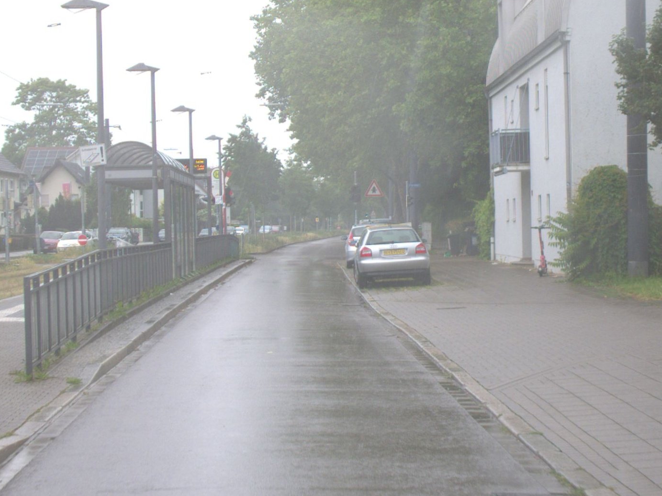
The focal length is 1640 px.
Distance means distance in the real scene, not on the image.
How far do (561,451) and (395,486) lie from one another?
5.83ft

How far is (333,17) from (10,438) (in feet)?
185

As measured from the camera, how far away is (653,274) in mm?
32623

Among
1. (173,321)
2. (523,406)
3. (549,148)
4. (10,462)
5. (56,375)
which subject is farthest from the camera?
(549,148)

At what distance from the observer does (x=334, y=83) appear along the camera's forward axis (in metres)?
63.6

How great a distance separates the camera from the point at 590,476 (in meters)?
10.2

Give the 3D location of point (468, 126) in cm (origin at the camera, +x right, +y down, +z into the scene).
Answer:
(507, -448, 6075)

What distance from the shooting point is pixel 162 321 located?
76.5 feet

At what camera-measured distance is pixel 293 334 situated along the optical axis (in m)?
21.4

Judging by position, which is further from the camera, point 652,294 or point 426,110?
point 426,110

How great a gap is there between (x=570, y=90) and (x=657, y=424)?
28.7m

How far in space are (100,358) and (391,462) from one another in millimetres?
6737

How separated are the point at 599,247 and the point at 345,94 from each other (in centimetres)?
2730

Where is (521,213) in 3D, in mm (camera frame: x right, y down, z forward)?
(5928, -1076, 51134)

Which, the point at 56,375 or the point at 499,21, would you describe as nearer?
the point at 56,375

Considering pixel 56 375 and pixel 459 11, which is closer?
pixel 56 375

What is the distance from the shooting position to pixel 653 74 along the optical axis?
99.7ft

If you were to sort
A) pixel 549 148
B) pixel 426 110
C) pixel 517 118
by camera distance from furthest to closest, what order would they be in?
1. pixel 426 110
2. pixel 517 118
3. pixel 549 148

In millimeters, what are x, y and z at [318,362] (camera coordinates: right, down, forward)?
(-138, 1253, 18070)

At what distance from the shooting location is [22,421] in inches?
487

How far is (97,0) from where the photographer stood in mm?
23639

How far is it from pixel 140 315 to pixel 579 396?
11.0 meters

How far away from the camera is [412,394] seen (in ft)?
48.6
